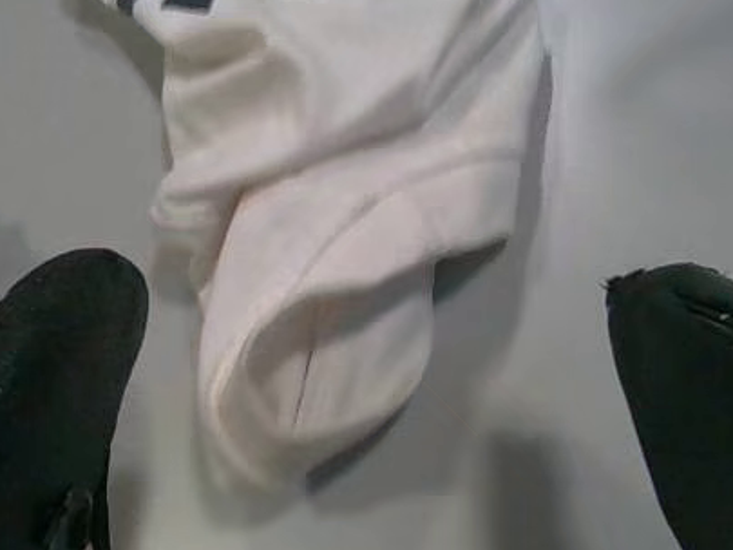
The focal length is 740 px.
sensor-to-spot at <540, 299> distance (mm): 158
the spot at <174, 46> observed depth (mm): 199
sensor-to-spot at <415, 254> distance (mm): 149
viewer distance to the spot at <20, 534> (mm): 64
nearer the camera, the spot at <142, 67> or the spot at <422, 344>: spot at <422, 344>
